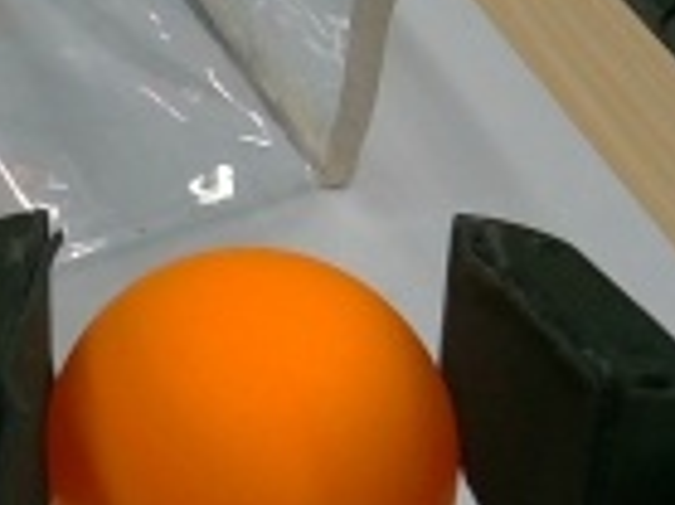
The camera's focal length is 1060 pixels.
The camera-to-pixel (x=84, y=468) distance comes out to 0.09 m.
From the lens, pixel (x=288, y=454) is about 0.08 m away.
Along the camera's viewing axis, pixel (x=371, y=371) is 0.09 m out.
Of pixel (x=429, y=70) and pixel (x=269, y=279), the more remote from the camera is pixel (x=429, y=70).
